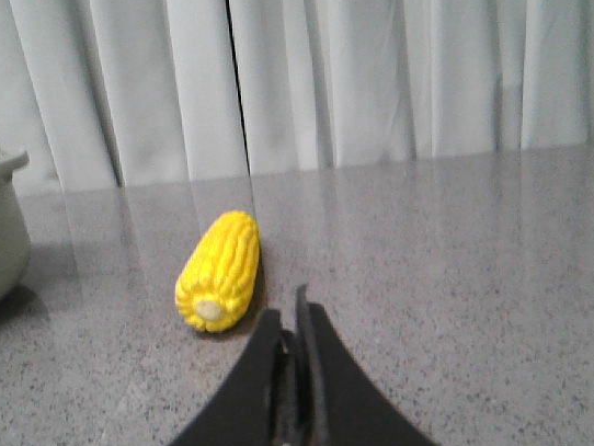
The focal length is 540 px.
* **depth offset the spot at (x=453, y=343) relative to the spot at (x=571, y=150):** -0.401 metres
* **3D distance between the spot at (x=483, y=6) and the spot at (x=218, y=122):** 0.388 metres
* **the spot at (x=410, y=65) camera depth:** 0.740 metres
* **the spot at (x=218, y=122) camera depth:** 0.769 metres
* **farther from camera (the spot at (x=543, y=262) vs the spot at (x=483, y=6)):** The spot at (x=483, y=6)
